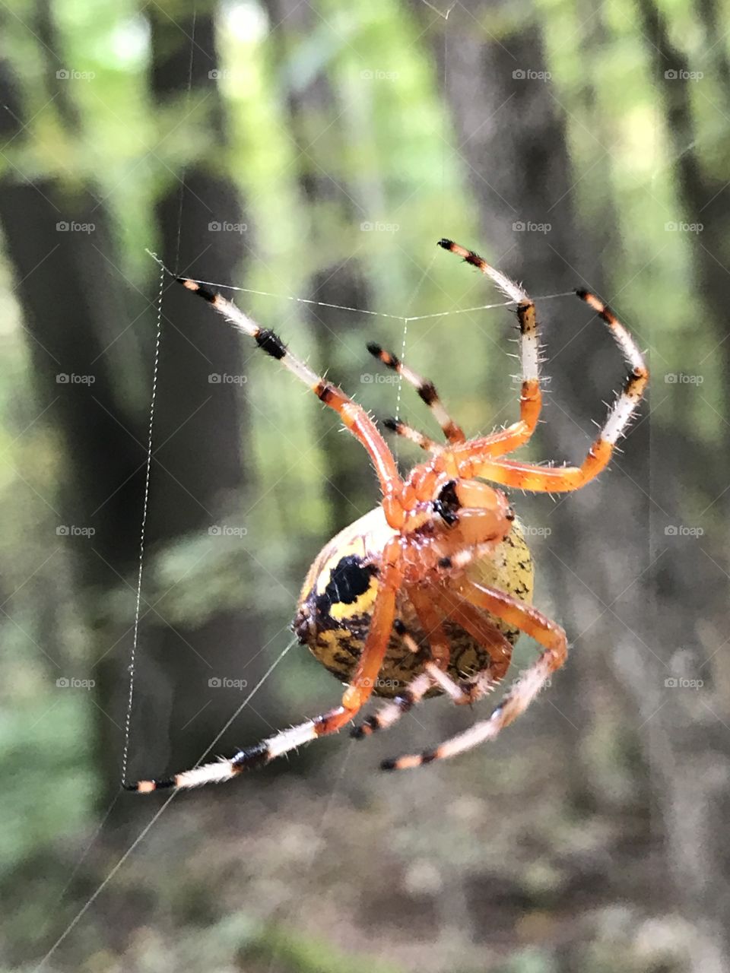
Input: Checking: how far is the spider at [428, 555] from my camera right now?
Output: Approximately 1.7 in
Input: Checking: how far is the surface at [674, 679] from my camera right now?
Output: Approximately 2.1 in
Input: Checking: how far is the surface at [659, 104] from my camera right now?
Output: Approximately 2.1 in
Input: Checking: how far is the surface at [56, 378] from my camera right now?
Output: Approximately 2.0 in
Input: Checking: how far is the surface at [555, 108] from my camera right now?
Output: Approximately 2.1 in
